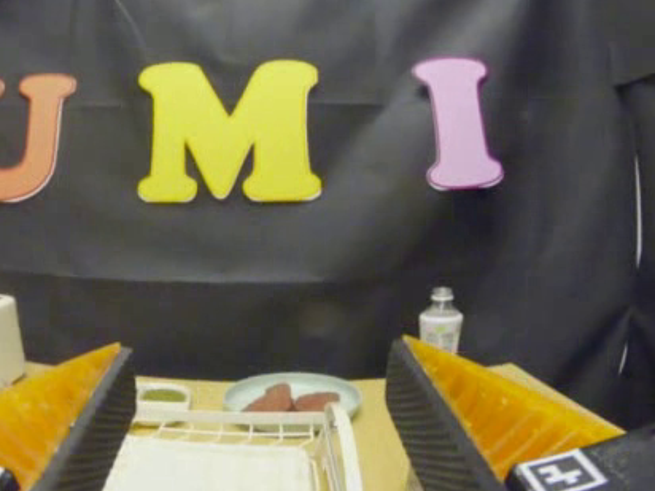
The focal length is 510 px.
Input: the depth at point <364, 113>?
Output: 0.971 m
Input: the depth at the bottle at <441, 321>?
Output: 0.683 m
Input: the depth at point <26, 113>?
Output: 0.860 m
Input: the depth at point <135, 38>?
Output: 0.889 m
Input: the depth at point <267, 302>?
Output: 0.948 m
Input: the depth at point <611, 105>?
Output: 1.002 m
